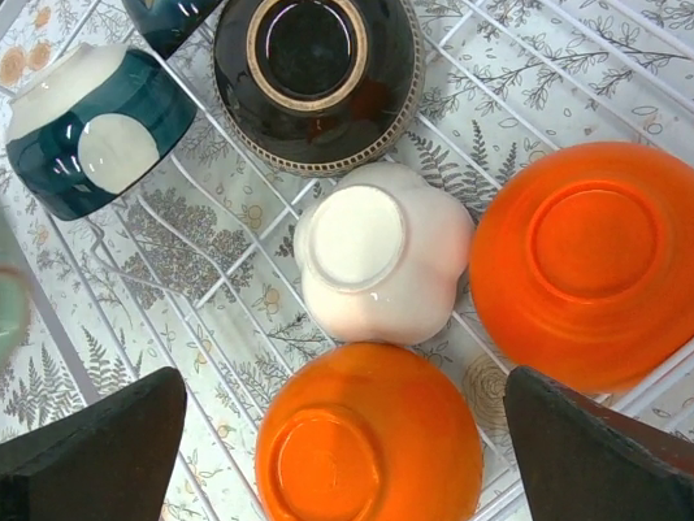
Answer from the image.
Which way do you shift the gripper sideways to widen the gap between it and the orange bowl near (371, 452)?

left

Which direction in the image, down or up, should the orange bowl near (371, 452) be moved toward the dark patterned bowl near (316, 57)?

up

So in this frame, is the gripper off to the right or the left of the dark patterned bowl near (316, 57)?

right

